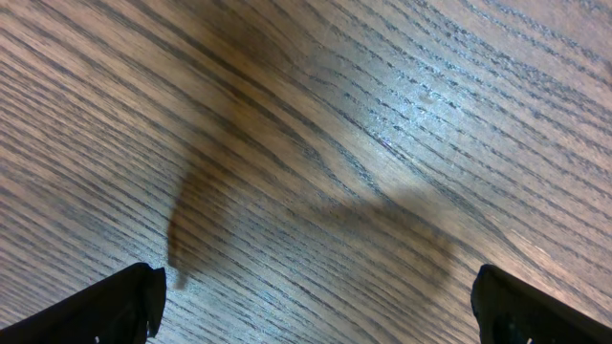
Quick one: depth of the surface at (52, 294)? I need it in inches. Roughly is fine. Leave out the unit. 4
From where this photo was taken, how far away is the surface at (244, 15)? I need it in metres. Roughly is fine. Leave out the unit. 0.09
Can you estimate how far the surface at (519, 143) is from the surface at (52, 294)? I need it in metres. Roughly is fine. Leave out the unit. 0.17
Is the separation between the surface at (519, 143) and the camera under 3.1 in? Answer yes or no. no
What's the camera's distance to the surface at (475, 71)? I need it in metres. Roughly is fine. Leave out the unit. 0.09
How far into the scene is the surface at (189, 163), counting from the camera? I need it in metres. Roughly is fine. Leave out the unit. 0.10
